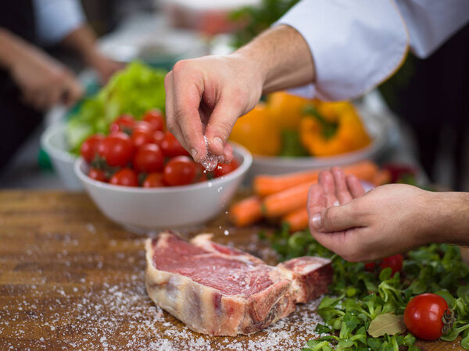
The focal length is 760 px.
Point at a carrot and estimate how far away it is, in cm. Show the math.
Location: (308, 176)
Edge pixels: (253, 186), (377, 167)
Apparent span = √((377 - 253)² + (186 - 167)²) = 125 px
True span ≈ 15.8 cm
Distance = focal length × true span / apparent span = 760 × 15.8 / 125 = 96.1 cm
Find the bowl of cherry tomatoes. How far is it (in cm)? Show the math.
Location: (154, 177)
Edge pixels: (76, 161), (234, 193)
Apparent span = √((234 - 76)² + (193 - 161)²) = 161 px
True span ≈ 18.7 cm
Distance = focal length × true span / apparent span = 760 × 18.7 / 161 = 88.3 cm
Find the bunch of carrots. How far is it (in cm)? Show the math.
Location: (291, 195)
Edge pixels: (229, 215), (387, 171)
Apparent span = √((387 - 229)² + (215 - 171)²) = 164 px
True span ≈ 20.1 cm
Distance = focal length × true span / apparent span = 760 × 20.1 / 164 = 93.1 cm
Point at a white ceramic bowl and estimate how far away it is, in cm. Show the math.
Location: (164, 200)
Edge pixels: (97, 204), (234, 192)
Apparent span = √((234 - 97)² + (204 - 192)²) = 138 px
True span ≈ 15.9 cm
Distance = focal length × true span / apparent span = 760 × 15.9 / 138 = 87.6 cm
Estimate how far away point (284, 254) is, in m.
0.853
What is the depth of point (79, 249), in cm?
87.1
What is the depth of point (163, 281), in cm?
75.2
